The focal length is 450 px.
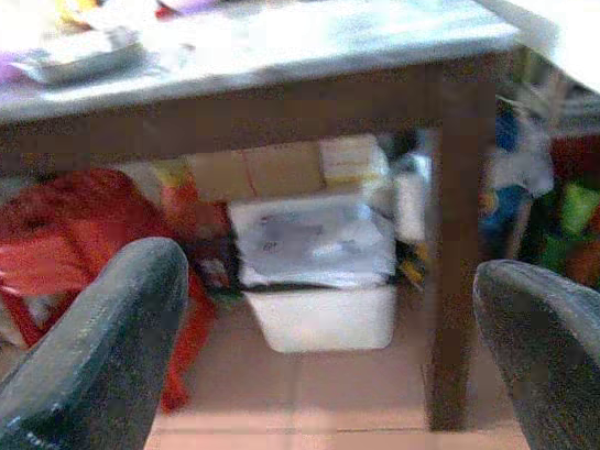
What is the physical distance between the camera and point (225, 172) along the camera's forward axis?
1.053m

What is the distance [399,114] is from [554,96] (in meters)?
0.490

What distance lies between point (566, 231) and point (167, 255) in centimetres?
97.4

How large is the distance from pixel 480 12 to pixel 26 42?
532mm

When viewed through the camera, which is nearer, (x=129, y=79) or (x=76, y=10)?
(x=129, y=79)

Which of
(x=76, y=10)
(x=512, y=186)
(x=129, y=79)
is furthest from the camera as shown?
(x=76, y=10)

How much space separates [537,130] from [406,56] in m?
0.503

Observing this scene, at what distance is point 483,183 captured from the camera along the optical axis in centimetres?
51.1

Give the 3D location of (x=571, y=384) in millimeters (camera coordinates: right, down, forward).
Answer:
(42, 25, 67)

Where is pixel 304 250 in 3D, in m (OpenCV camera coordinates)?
(0.010, 0.053, 0.927)

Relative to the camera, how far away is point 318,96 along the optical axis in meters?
0.468

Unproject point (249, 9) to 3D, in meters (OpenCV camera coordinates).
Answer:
(-0.085, -0.365, 0.764)

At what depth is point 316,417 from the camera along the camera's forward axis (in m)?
0.905

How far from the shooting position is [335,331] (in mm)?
989

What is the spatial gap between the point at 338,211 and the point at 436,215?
474 mm

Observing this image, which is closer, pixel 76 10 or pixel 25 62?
pixel 25 62

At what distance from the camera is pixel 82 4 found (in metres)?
0.891

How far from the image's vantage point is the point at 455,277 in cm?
60.1

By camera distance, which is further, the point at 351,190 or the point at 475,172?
the point at 351,190

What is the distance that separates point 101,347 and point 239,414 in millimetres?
966

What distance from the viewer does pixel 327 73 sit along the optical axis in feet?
1.409

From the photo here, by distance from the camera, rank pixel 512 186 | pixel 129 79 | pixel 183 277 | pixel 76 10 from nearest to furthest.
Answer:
pixel 183 277 → pixel 129 79 → pixel 512 186 → pixel 76 10

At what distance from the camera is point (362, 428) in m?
0.871
